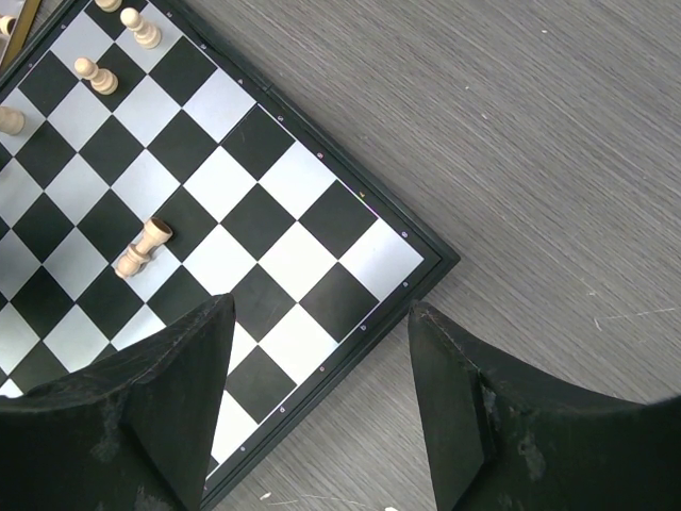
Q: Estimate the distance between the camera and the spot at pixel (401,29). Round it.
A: 30 cm
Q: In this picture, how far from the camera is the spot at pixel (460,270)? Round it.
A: 29 cm
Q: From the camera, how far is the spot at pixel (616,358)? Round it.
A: 28 cm
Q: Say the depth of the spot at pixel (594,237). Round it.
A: 28 cm
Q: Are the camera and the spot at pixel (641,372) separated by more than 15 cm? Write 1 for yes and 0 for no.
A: 1
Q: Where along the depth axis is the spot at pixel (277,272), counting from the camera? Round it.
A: 28 cm
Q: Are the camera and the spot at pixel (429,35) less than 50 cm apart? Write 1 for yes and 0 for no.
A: 1
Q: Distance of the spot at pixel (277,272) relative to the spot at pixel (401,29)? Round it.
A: 18 cm
